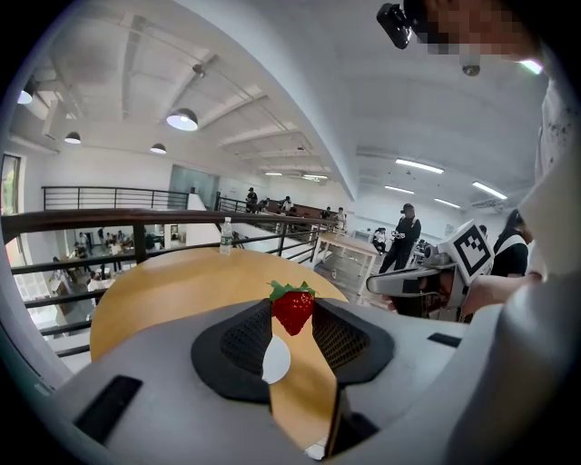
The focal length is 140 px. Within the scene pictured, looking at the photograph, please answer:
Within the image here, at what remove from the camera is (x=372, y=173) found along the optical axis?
5.457 m

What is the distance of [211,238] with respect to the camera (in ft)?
12.002

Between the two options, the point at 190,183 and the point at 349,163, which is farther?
the point at 190,183

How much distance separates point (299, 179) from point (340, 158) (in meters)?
3.876

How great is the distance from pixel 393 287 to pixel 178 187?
6.609m

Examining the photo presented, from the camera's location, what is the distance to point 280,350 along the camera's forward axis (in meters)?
0.297

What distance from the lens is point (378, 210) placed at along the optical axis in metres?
5.736

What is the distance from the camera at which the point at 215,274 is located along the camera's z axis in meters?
0.577

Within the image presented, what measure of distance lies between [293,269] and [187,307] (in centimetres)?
59.7

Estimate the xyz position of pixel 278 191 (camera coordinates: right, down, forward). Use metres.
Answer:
(-0.686, -2.030, 6.715)

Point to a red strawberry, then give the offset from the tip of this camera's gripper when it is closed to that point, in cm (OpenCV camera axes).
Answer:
[292,309], offset (-0.7, 1.1, -0.6)

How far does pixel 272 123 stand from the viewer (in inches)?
142.14

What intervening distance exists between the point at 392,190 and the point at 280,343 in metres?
7.403

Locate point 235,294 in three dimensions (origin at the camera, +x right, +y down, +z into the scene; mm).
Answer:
(-221, 250, 489)

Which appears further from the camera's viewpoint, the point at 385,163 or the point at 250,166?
the point at 250,166

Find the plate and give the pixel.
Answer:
[275, 361]

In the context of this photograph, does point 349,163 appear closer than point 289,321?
No

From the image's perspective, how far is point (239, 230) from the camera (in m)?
5.210

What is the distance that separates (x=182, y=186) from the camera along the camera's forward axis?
15.092ft
